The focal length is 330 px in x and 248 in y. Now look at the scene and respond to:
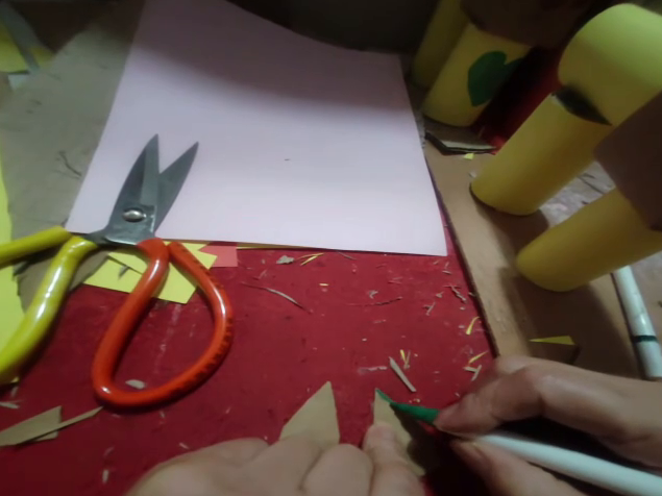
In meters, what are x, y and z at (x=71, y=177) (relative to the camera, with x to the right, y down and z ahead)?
(-0.137, -0.048, 0.191)

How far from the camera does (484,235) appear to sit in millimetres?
219

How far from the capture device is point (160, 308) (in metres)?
0.155

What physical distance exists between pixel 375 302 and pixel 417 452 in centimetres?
9.2

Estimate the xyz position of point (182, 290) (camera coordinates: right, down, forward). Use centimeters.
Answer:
(-7.3, 2.8, 16.2)

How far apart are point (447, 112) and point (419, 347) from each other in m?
0.272

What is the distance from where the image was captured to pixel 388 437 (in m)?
0.117

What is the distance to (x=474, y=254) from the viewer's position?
0.669 ft

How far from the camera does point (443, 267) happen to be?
0.201 meters

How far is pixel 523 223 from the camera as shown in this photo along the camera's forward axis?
0.773ft

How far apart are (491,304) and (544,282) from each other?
0.042m

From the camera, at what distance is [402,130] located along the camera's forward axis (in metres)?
0.283

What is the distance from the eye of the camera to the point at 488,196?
0.239 meters

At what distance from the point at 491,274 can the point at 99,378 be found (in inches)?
8.03

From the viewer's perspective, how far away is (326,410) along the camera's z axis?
0.420 ft

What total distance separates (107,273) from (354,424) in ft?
0.488

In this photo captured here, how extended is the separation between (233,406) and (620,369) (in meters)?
0.197

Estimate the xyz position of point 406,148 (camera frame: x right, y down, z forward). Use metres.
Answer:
(0.058, -0.098, 0.268)
